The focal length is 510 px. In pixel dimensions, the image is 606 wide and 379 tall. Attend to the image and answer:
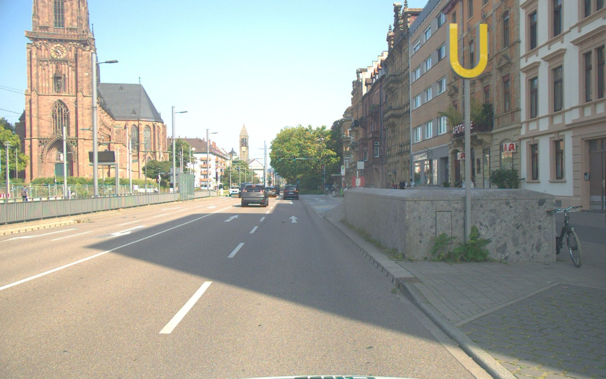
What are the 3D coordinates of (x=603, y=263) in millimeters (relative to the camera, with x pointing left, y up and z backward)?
(-6026, -1499, -10401)

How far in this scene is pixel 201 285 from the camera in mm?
8086

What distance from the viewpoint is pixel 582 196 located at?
23.3 m

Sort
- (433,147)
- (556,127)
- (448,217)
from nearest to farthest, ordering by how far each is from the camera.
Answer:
(448,217), (556,127), (433,147)

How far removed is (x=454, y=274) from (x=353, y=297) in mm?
2073

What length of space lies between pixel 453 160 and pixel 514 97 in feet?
39.8

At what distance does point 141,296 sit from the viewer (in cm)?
708

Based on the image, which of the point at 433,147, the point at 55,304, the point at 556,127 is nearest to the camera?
the point at 55,304

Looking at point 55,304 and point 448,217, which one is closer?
point 55,304

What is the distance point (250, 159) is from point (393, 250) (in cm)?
6892

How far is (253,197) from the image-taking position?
1419 inches

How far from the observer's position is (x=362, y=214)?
53.5 feet

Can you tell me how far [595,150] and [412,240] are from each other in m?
16.9

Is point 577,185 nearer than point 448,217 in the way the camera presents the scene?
No

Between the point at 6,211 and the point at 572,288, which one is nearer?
the point at 572,288

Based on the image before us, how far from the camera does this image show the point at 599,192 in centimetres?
2268

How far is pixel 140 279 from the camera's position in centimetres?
864

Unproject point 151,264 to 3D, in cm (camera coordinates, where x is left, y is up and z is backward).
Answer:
(312, -148, -1016)

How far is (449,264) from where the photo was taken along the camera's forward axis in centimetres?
941

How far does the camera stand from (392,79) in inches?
2403

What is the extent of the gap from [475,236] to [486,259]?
0.50m

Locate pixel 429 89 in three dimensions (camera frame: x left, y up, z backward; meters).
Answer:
(-11.71, 8.90, -49.18)

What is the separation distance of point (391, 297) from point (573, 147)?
67.5ft
